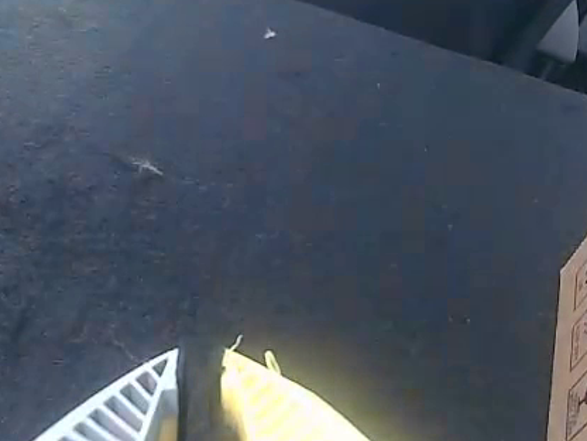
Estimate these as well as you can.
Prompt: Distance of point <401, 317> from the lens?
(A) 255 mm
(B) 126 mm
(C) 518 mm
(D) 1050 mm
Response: (A)

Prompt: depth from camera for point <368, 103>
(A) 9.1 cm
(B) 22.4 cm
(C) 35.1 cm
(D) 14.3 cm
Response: (C)

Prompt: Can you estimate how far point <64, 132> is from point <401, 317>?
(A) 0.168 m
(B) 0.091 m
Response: (A)

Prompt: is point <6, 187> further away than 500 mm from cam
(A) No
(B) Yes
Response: (A)

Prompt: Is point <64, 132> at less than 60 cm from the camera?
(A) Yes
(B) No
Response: (A)

